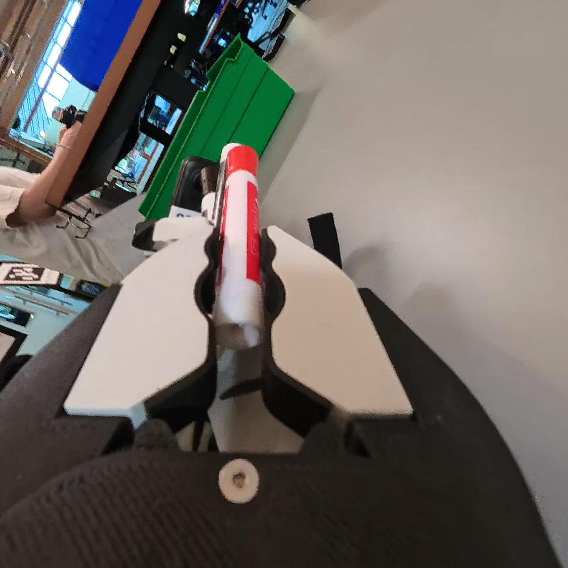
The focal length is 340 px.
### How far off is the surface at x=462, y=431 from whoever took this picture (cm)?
about 7.0 centimetres

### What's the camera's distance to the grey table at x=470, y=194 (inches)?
about 6.9 inches

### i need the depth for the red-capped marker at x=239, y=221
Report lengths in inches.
about 5.2 inches

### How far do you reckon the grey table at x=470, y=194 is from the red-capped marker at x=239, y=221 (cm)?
about 11.7 centimetres

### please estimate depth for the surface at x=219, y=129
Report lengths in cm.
about 40.7 centimetres

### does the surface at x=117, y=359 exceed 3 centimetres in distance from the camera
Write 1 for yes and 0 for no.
1

